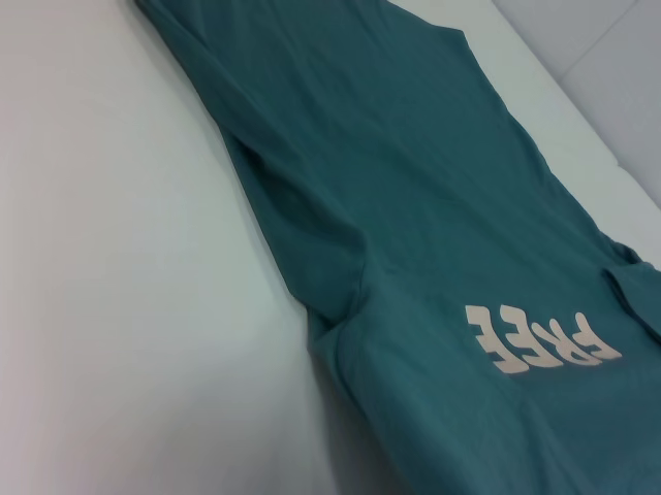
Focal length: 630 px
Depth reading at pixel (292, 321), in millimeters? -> about 321 mm
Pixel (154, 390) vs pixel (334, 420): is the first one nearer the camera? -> yep
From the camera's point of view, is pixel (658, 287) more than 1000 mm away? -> nope
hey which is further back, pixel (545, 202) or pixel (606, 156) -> pixel (606, 156)
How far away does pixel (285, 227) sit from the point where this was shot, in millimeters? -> about 354 mm
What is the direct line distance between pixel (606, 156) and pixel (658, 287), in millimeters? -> about 381 mm
